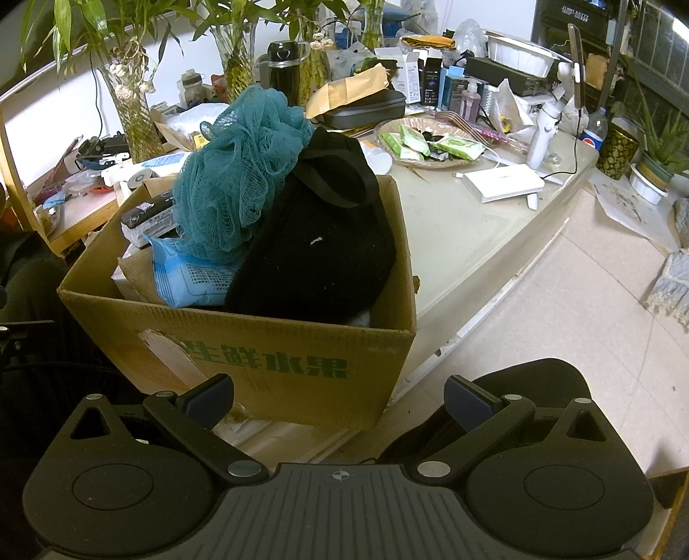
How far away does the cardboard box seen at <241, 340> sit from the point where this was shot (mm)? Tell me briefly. Around 182 mm.
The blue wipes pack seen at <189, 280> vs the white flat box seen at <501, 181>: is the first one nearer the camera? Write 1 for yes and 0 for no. 1
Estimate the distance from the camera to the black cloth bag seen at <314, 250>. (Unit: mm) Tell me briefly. 175 mm.
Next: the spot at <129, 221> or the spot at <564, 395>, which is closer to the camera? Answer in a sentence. I'd say the spot at <564, 395>.
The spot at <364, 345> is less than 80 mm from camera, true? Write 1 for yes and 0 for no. 0
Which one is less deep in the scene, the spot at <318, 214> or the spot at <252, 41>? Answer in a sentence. The spot at <318, 214> is nearer the lens.
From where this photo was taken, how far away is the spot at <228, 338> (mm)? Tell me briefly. Estimated at 182 mm.
